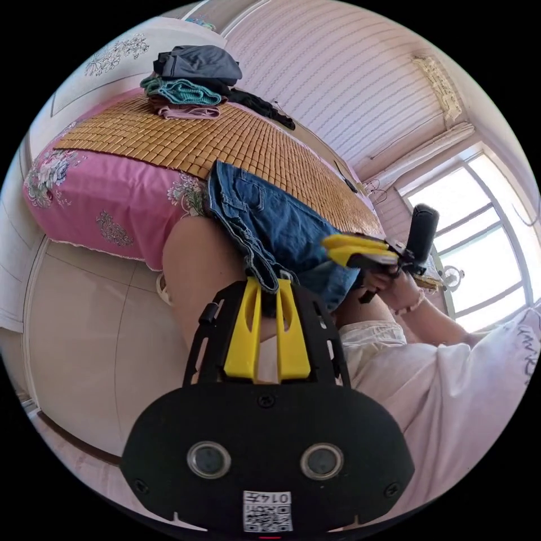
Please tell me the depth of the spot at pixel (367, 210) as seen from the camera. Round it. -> 121 cm
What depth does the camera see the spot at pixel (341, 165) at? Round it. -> 140 cm
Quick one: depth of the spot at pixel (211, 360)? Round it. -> 6 cm
